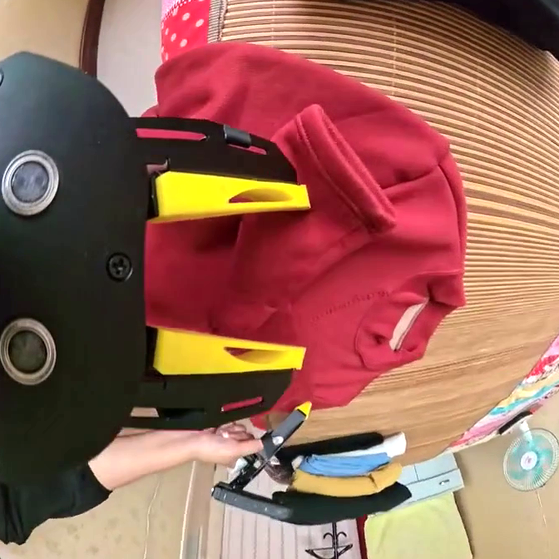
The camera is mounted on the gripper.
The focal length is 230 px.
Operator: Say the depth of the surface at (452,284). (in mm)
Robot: approximately 248 millimeters
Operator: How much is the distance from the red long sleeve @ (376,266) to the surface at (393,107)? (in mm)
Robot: approximately 170 millimeters
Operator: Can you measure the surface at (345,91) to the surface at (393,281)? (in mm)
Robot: approximately 213 millimeters
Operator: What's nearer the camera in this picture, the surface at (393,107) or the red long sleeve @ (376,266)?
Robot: the surface at (393,107)
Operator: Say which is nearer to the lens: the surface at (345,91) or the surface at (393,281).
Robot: the surface at (345,91)
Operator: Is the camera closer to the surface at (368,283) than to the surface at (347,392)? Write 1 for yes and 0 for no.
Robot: 1
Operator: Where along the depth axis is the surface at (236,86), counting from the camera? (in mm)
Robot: approximately 166 millimeters
